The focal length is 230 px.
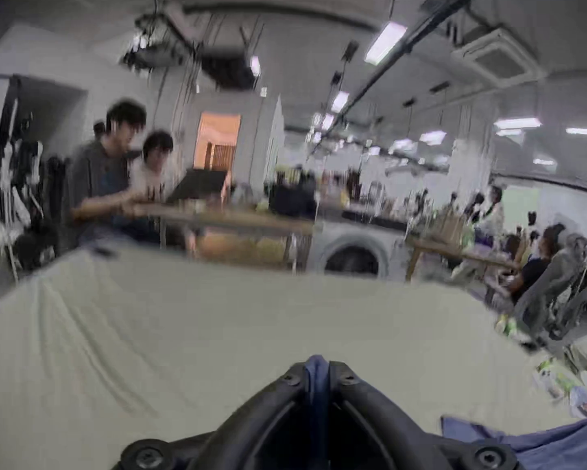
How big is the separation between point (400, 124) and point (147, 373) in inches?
369.66

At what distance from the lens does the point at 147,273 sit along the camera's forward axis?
2.326 feet

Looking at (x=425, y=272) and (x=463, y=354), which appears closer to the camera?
(x=463, y=354)

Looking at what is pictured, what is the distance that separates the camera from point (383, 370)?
44.2 cm

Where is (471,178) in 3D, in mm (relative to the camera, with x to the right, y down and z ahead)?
(4872, -1752, 5092)

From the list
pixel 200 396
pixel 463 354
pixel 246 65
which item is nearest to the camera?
pixel 200 396

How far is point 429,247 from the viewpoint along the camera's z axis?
129.7cm

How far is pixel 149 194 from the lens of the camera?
1.084 metres

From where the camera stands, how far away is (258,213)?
1.223 m

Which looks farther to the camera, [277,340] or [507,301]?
[507,301]

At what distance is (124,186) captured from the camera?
118.8 cm

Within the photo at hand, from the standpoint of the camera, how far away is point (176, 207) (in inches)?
40.31

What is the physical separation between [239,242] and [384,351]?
1341 millimetres

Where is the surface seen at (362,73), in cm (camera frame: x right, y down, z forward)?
(208.8, -540.7, 631.2)

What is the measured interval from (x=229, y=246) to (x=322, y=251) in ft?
2.185

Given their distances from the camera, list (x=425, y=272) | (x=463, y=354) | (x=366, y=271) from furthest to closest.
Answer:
(x=425, y=272)
(x=366, y=271)
(x=463, y=354)

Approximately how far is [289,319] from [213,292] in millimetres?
258

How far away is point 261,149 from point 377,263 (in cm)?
516.9

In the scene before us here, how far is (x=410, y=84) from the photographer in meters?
5.994

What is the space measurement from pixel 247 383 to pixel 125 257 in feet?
2.470

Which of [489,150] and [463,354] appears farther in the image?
[489,150]

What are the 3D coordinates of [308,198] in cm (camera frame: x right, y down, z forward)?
(7.8, -19.3, 123.0)

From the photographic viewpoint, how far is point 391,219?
130.4 centimetres
